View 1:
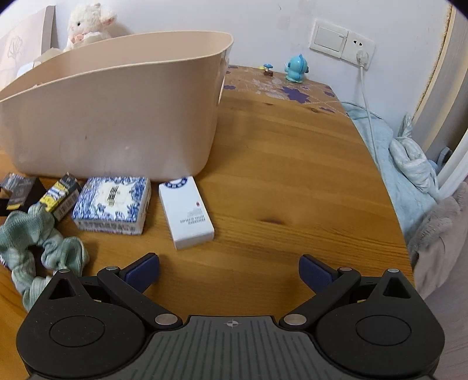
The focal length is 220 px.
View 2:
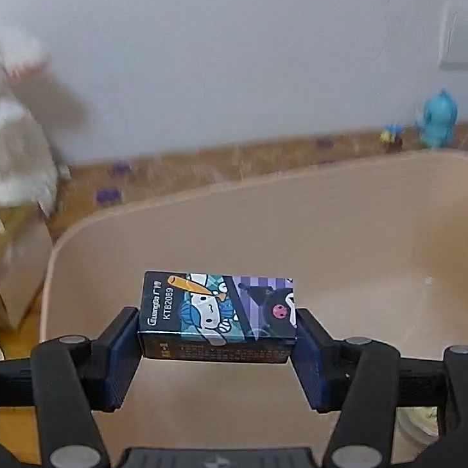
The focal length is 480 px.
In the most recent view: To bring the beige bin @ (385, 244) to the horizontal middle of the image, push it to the left.
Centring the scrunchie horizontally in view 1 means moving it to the right.
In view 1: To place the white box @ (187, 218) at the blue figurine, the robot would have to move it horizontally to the right in the image.
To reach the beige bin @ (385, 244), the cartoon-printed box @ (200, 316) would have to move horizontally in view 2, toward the right.
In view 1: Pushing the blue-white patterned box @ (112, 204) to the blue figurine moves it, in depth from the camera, farther
